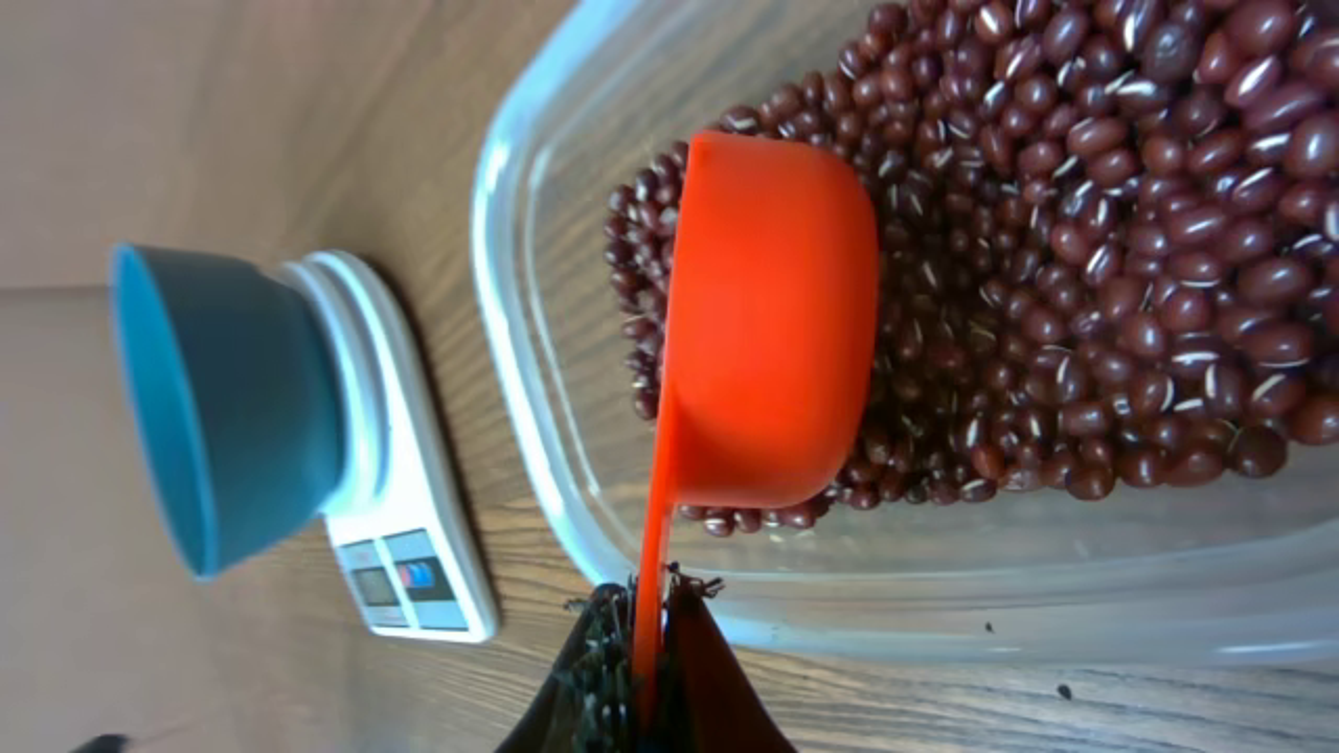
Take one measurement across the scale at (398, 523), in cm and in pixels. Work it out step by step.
Physical size ≈ 21.4 cm
Edge pixels: (315, 253), (433, 639)
Size in pixels = √((433 − 315)² + (639 − 253)²) = 404 px
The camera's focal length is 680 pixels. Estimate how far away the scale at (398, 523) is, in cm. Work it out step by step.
Depth = focal length × physical size ÷ size in pixels = 680 × 21.4 ÷ 404 = 36.0 cm
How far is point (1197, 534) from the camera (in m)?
0.129
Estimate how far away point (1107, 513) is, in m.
0.140
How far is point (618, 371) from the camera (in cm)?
24.1
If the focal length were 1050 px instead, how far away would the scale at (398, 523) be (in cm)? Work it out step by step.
Depth = focal length × physical size ÷ size in pixels = 1050 × 21.4 ÷ 404 = 55.6 cm
